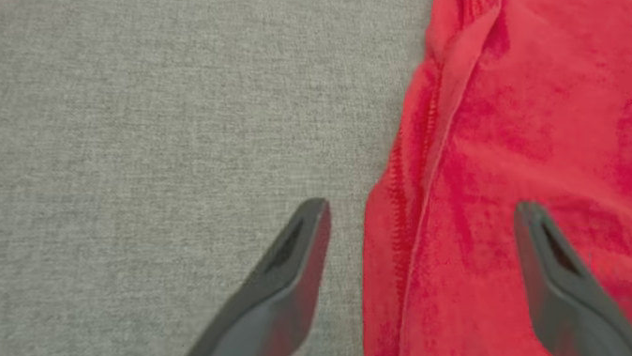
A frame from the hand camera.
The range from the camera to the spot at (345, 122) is 18.4 cm.
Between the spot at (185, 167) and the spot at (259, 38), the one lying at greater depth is the spot at (259, 38).
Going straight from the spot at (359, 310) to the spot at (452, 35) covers 13.1 cm.
